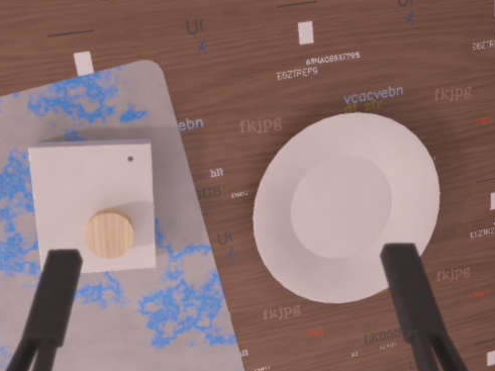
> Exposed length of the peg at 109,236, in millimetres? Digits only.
12
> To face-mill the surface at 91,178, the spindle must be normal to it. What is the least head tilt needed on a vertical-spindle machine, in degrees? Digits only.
0
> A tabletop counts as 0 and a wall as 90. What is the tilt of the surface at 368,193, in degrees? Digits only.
0
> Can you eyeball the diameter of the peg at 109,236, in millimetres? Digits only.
34
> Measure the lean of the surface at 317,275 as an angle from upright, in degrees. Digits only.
69
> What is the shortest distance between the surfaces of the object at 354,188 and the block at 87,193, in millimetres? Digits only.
76
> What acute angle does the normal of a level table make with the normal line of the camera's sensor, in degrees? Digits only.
20
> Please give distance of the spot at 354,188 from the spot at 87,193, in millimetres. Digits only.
213
